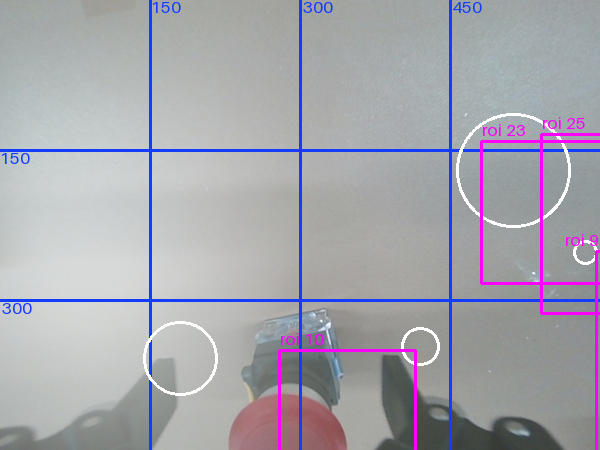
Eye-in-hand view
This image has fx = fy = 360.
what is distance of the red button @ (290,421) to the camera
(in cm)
11.1 centimeters.
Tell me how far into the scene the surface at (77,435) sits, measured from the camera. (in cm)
9.9 centimeters.
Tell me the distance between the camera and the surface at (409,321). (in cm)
18.5 centimeters.
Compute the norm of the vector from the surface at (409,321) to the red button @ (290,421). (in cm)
9.5 centimeters.
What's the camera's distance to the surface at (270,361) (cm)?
14.8 centimeters.
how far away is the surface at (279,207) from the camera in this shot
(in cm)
17.5 centimeters.
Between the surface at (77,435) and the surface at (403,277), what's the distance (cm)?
14.2 centimeters.
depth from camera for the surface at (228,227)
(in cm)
17.8 centimeters.
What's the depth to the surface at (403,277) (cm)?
18.1 centimeters.
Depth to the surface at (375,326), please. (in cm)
18.6 centimeters.
